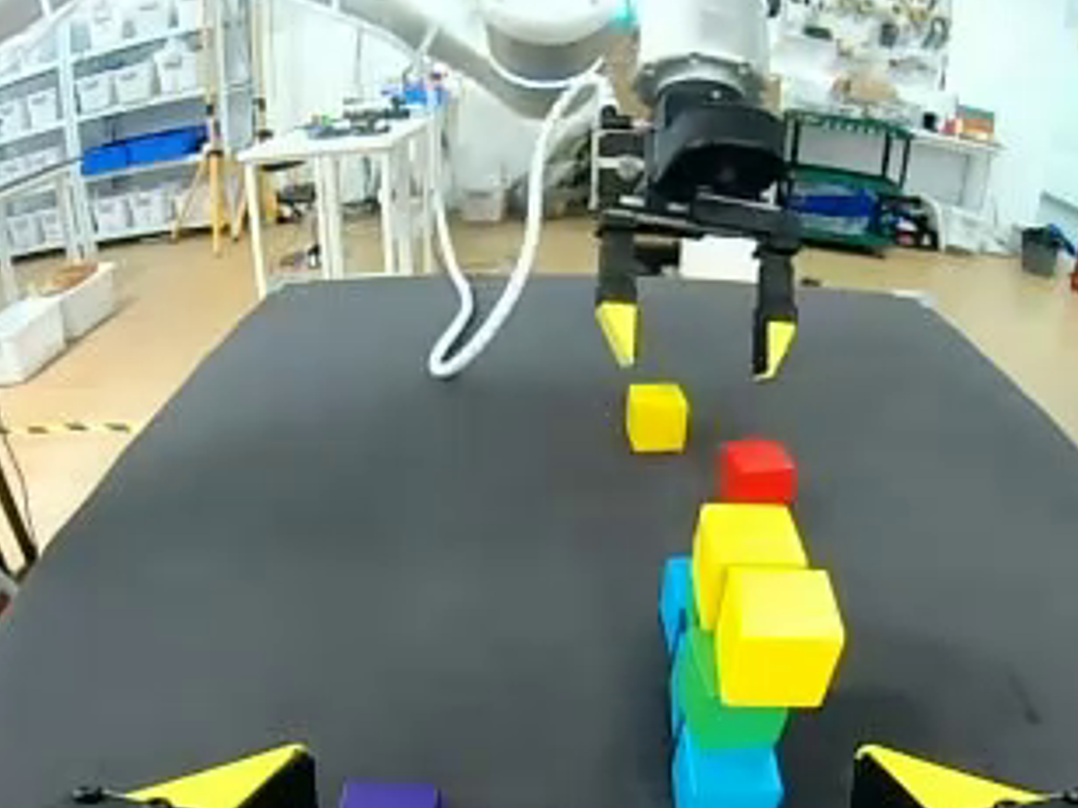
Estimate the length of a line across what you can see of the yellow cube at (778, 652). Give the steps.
True size ≈ 3.8 cm
Endpoints: (776, 703), (783, 571)
Apparent size = √((783 - 776)² + (703 - 571)²) = 132 px
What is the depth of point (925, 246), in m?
4.08
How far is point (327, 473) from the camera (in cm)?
40.5
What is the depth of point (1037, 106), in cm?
381.2
